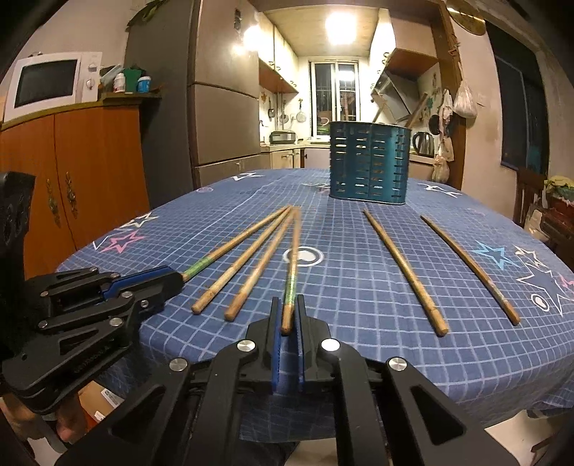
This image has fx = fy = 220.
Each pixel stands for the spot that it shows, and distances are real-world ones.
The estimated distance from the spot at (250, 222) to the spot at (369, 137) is 23.8 cm.
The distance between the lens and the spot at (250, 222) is 28.2 cm.
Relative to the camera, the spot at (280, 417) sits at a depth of 8.9 cm.
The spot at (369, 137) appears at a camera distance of 31.6 cm.
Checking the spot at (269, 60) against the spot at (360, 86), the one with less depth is the spot at (269, 60).
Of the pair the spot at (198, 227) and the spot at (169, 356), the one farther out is the spot at (198, 227).
